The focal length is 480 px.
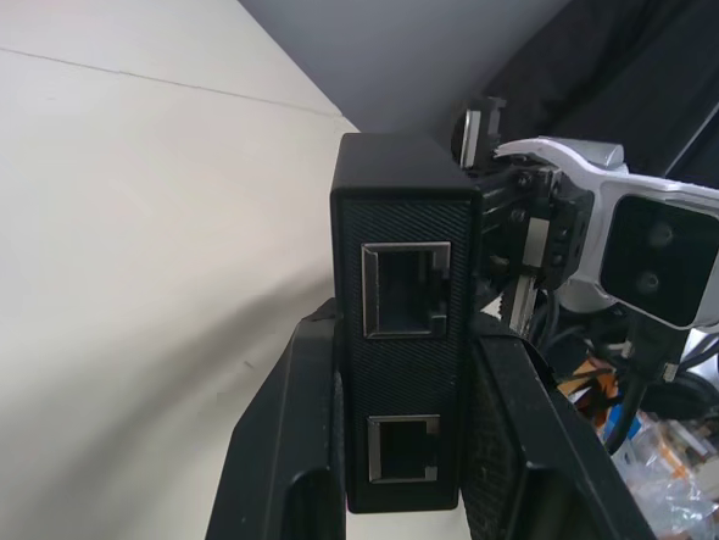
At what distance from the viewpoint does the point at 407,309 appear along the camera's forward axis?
0.242 ft

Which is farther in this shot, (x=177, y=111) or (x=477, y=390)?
(x=177, y=111)

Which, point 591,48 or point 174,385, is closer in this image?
point 174,385

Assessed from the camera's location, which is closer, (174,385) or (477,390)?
(477,390)

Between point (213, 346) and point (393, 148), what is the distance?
162 mm

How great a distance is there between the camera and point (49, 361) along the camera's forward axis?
0.17m

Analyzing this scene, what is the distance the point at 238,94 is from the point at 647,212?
1.284 feet

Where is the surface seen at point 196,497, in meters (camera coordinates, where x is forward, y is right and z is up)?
(0.172, -0.059, -0.083)

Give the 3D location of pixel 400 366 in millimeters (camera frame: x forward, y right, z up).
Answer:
(76, 6, -15)

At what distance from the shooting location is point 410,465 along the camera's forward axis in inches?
3.14

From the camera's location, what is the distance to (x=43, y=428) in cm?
15.3

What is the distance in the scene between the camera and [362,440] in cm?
7.9

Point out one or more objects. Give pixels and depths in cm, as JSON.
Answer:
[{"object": "box", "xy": [406, 312], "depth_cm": 7.4}]

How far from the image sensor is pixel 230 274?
270 mm

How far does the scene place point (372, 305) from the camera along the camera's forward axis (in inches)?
2.91

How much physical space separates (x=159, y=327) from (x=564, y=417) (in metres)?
0.19

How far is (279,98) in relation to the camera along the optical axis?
0.53 m

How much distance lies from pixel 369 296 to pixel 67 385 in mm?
146
